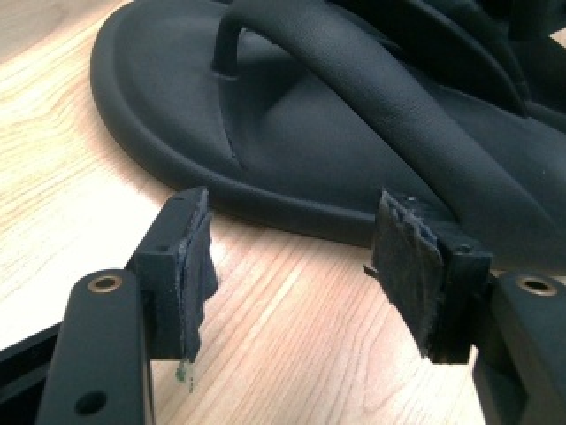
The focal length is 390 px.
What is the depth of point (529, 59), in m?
0.24
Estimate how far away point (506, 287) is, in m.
0.07
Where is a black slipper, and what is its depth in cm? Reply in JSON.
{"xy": [305, 128], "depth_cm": 17.1}
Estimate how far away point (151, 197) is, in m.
0.16
